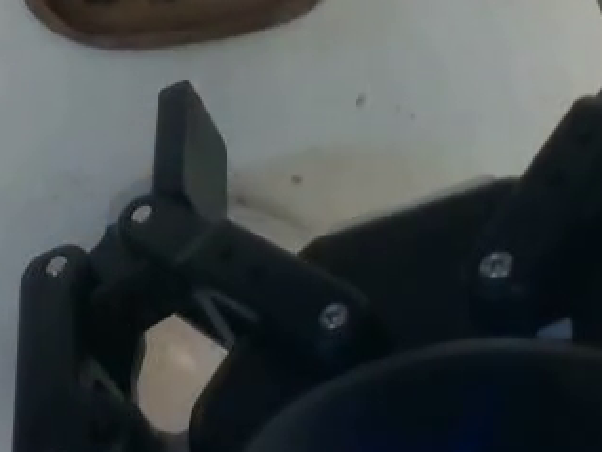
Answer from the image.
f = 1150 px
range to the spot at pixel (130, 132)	39.4 centimeters
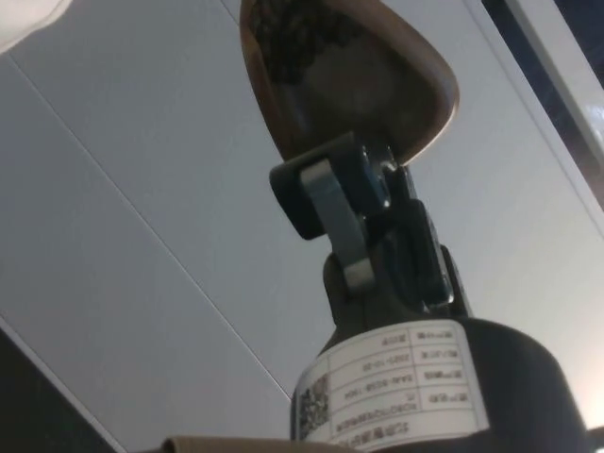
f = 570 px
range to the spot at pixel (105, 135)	115.6 centimeters
